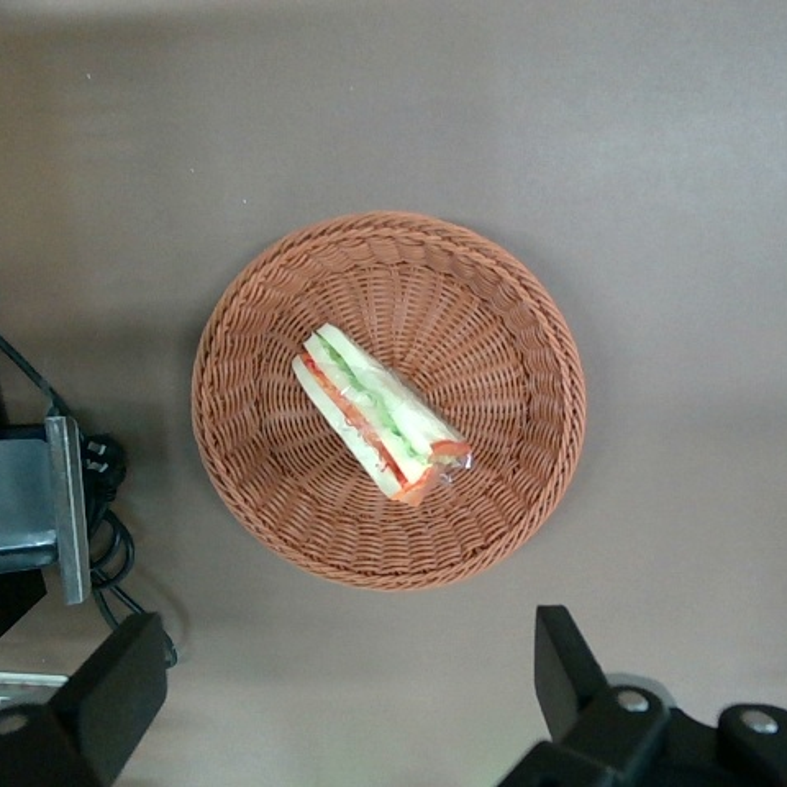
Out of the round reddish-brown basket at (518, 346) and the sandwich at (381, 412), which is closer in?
sandwich
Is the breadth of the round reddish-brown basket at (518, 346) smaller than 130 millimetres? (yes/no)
No
